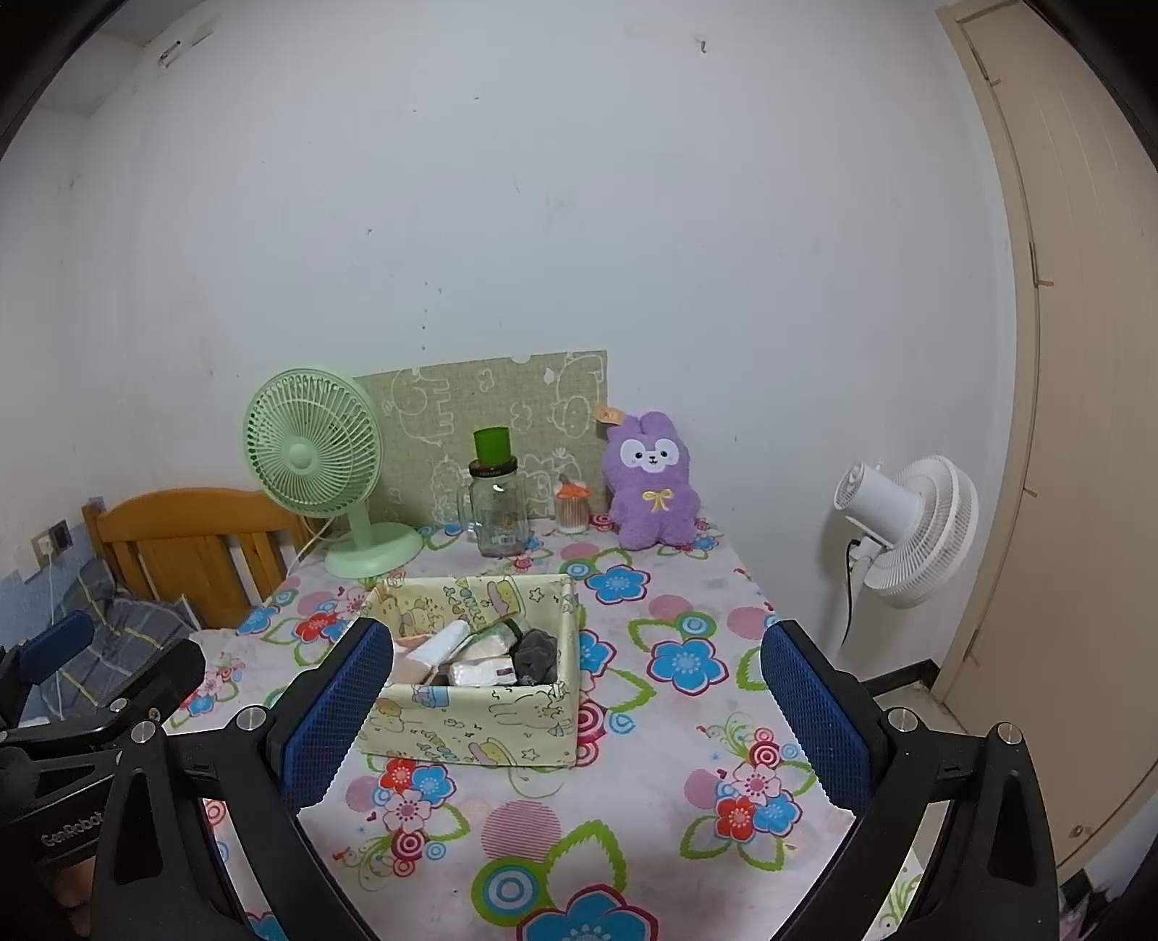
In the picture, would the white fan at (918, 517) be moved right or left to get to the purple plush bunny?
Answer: left
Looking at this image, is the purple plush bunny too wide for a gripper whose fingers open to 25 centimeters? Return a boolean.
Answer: false
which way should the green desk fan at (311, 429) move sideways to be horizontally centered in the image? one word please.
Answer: right
